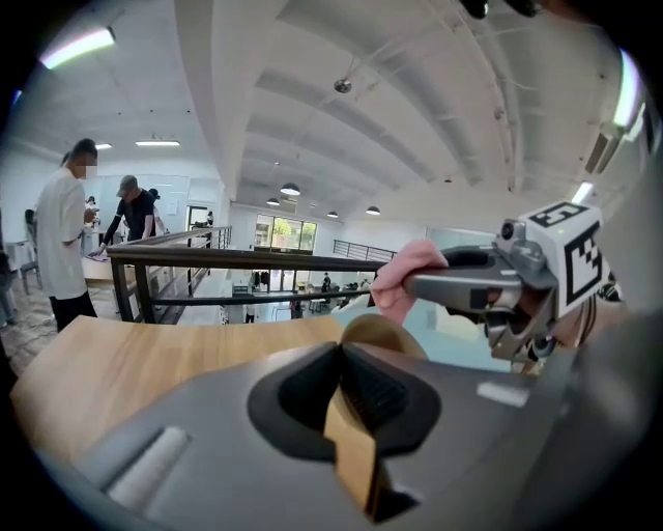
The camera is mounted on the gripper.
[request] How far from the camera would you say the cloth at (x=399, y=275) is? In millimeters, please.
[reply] About 137 millimeters.
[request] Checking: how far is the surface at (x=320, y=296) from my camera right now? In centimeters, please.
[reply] The camera is 97 centimeters from the surface at (x=320, y=296).
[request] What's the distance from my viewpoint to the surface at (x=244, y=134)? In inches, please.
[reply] I'd estimate 120 inches.
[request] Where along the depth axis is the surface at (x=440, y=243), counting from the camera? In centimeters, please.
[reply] Roughly 586 centimeters from the viewpoint.
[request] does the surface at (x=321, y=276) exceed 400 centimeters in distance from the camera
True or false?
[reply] true
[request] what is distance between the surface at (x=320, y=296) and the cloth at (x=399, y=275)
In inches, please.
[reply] 34 inches or so.
